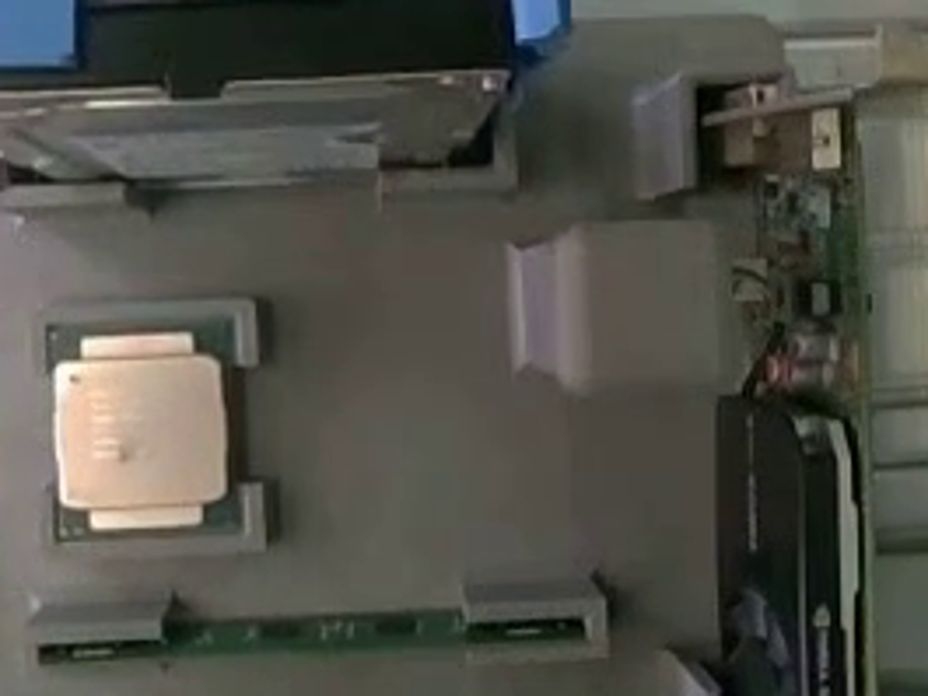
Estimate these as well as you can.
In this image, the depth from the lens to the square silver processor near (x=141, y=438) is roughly 14 in.
